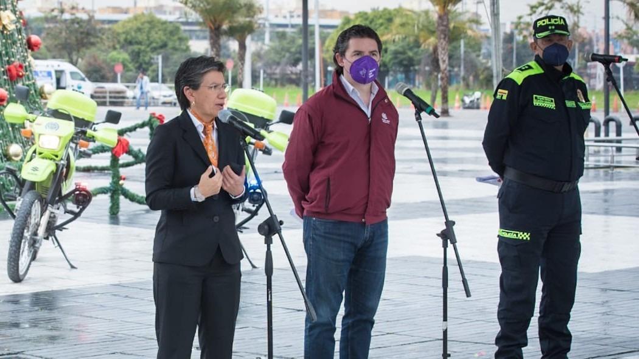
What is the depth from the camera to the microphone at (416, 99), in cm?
592.6
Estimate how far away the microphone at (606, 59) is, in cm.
673.4
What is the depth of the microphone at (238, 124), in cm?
481.6
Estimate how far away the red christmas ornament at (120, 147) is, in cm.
1283.6
